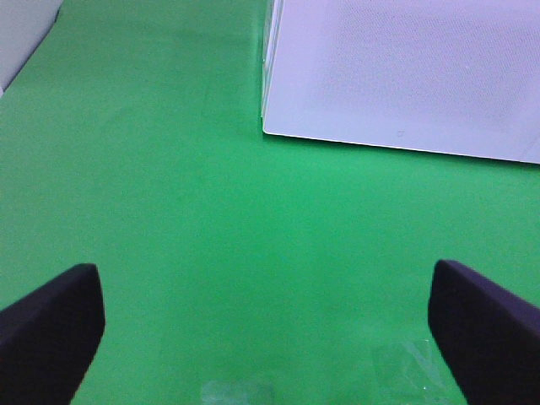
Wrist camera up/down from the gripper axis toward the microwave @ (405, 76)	up
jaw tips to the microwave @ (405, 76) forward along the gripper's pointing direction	22.6 centimetres
